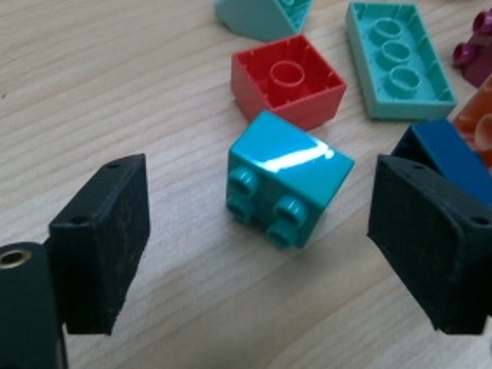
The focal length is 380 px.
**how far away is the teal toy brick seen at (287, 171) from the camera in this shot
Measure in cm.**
10.5 cm

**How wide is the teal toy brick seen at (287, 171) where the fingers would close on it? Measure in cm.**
3.0 cm

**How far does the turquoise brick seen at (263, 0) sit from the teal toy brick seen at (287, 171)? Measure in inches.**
3.7 in

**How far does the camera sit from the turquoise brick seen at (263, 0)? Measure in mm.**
164 mm

